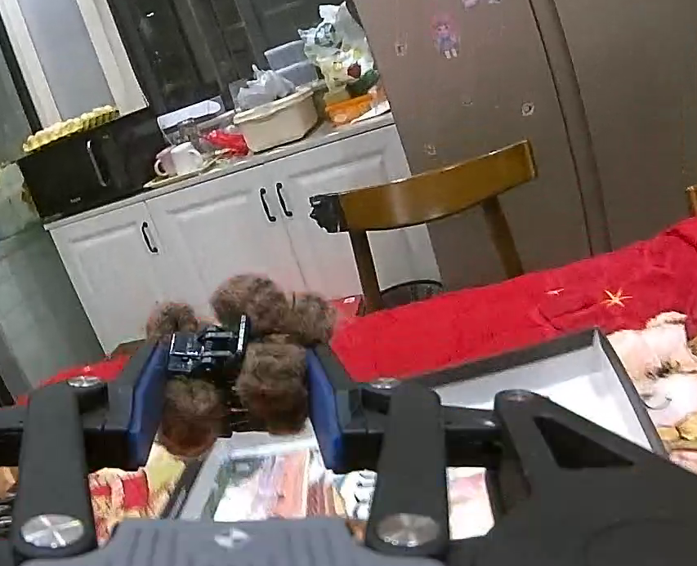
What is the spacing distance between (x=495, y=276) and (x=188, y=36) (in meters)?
1.511

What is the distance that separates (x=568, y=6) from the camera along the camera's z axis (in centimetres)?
120.7

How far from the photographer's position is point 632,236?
1394 mm

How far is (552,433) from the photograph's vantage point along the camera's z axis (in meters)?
0.088

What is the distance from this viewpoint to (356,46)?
1861mm

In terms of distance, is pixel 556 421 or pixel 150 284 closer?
pixel 556 421

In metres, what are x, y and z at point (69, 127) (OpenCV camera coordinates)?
(-0.977, -0.544, 1.938)

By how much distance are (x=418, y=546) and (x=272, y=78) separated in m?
1.895

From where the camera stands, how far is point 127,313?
214.6 centimetres

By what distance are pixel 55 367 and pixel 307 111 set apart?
138.6 cm

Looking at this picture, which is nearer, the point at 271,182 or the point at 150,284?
the point at 271,182

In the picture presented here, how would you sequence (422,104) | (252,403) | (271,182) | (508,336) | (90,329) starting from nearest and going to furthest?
(252,403) < (508,336) < (422,104) < (271,182) < (90,329)

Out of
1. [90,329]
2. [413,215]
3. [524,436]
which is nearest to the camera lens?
[524,436]

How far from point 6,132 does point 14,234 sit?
41.8 cm

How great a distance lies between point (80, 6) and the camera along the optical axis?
6.730 feet

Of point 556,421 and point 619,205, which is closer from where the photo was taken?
point 556,421

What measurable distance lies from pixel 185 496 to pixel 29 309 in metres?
2.002

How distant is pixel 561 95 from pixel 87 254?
1.667 meters

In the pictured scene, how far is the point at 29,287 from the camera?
212.1 cm

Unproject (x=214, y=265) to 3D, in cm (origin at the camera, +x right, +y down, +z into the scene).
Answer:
(-44.4, -5.6, 199.6)

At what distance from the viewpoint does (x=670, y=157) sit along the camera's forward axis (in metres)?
1.303

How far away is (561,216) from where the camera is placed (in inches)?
55.46

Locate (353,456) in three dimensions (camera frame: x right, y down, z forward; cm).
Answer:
(0.1, 2.8, 9.7)
